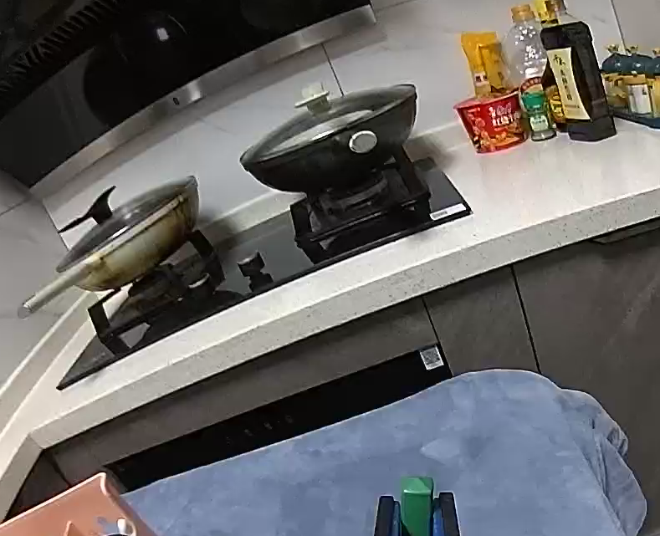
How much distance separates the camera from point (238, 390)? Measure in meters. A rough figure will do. 0.71
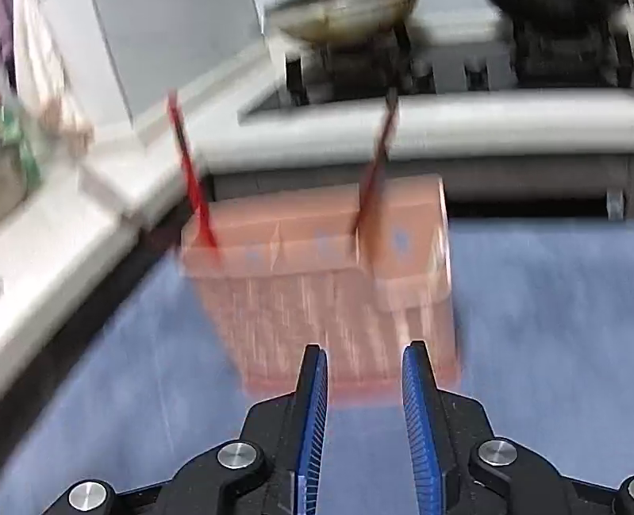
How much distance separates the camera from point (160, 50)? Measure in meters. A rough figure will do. 0.89
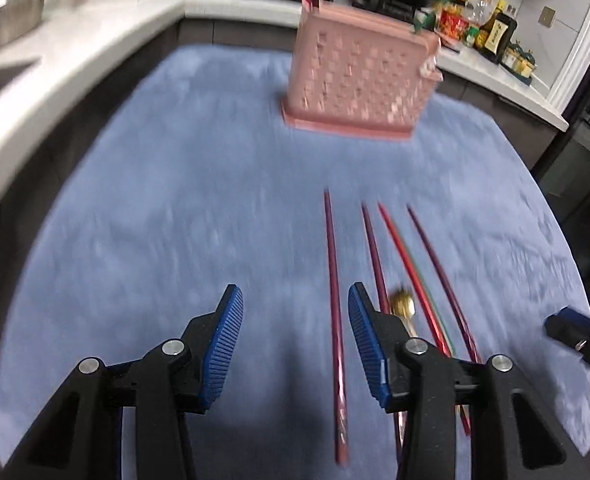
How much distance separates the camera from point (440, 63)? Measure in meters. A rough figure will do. 0.62
